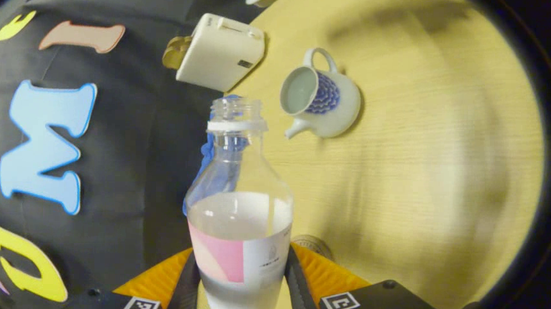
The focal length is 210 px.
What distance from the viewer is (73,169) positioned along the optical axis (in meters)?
0.31

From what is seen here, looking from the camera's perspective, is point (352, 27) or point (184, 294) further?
point (352, 27)

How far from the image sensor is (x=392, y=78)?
0.19 metres

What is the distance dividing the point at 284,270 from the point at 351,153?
0.16m

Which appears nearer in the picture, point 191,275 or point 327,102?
point 191,275

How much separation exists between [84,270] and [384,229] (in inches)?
27.68

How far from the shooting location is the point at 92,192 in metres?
0.34

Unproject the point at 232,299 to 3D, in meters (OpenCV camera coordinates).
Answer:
(-0.021, 0.103, 0.095)

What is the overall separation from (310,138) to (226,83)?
31.6 cm

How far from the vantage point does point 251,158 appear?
99 mm

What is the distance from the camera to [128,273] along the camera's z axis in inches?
14.57

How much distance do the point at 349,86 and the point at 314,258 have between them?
192 millimetres

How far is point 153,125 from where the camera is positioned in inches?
17.65

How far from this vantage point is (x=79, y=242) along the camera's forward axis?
297 millimetres

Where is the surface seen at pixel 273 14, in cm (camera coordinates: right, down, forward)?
(1.7, -43.0, 43.3)

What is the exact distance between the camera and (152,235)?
0.43m

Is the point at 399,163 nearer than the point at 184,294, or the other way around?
the point at 184,294

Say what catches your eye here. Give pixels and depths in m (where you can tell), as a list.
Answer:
- clear uncapped water bottle [238,227]
- open white-and-blue teapot [318,95]: 0.188 m
- pale wooden table [405,195]: 0.164 m
